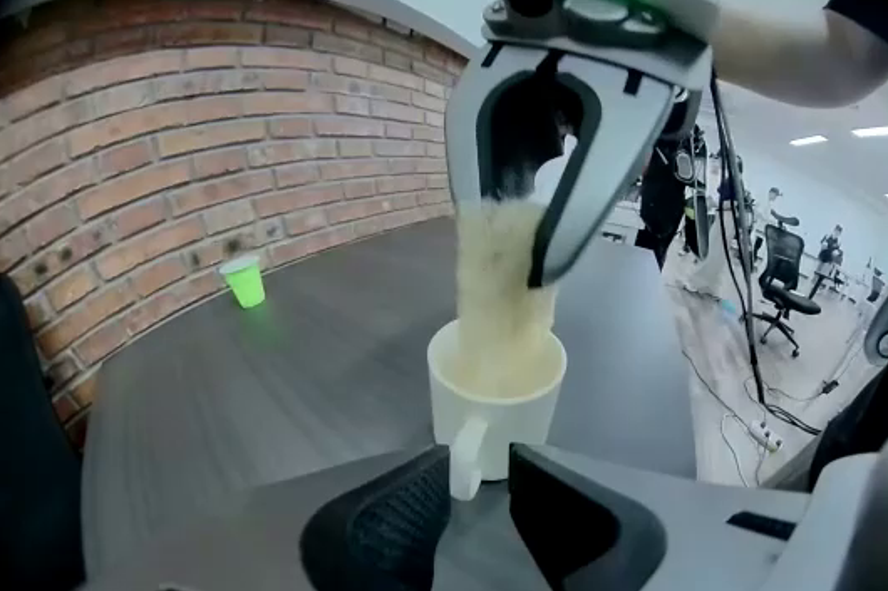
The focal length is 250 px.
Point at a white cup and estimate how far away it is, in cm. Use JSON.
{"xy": [478, 426], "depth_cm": 14.1}
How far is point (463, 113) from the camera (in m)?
0.108
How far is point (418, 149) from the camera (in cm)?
81.5
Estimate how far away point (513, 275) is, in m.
0.112
